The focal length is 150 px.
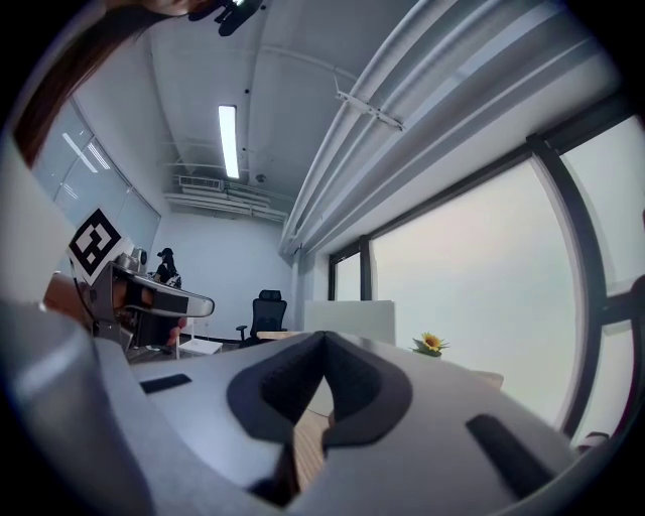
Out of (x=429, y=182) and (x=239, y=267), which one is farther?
(x=239, y=267)

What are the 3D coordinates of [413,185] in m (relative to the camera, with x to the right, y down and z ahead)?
(0.592, -0.473, 0.888)

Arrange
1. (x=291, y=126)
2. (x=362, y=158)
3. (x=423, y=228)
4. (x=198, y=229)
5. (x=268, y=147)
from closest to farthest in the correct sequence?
1. (x=362, y=158)
2. (x=423, y=228)
3. (x=291, y=126)
4. (x=268, y=147)
5. (x=198, y=229)

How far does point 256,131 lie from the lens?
1.797 meters

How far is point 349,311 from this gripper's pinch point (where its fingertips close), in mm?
266

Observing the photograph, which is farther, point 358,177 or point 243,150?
point 243,150

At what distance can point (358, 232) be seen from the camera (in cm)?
169.2

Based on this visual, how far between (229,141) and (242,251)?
2.157 meters

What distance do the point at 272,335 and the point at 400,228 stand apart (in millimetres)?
1484

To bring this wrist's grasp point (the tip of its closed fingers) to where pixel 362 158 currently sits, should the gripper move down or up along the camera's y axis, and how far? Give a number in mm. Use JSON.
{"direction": "up", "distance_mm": 740}

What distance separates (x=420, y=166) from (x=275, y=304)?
7.753 ft

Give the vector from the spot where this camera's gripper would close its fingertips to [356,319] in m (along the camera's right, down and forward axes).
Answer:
(0.080, 0.097, 0.234)

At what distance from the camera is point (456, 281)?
0.801 metres

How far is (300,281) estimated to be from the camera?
2.988 m

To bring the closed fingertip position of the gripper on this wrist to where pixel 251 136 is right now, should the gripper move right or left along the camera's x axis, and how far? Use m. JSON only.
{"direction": "left", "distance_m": 1.137}

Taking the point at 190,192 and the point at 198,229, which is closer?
the point at 190,192

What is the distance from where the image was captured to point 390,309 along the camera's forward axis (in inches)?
12.37

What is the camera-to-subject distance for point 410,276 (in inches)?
45.93

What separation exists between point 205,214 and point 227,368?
4.118 meters

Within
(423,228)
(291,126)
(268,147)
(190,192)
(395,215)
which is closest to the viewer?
(423,228)

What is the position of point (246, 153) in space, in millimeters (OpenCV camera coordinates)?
(-1362, -1775, 2171)

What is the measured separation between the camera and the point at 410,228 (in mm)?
1229

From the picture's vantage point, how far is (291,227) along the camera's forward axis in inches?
83.06

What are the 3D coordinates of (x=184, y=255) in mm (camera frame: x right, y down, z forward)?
(-2988, -19, 2574)

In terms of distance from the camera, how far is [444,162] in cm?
65.6

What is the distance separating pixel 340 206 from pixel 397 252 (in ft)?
2.499

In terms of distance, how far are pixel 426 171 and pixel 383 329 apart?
0.937 meters
